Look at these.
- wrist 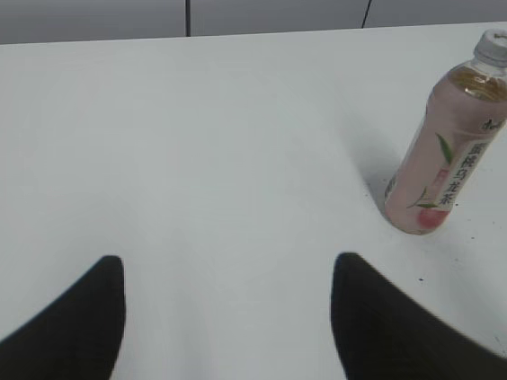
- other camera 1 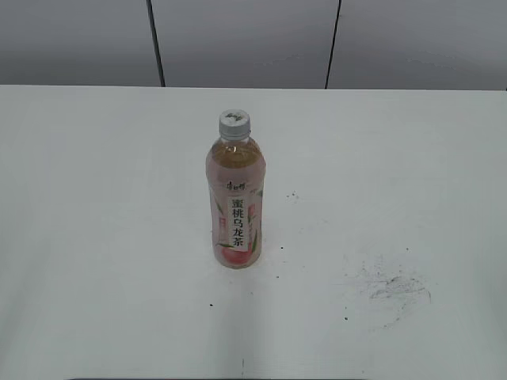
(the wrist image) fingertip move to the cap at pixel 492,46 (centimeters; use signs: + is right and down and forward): (20.5, -3.2, 25.0)
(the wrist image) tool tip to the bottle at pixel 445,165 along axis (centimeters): 27.1
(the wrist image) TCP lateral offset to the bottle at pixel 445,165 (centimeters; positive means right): 19.7
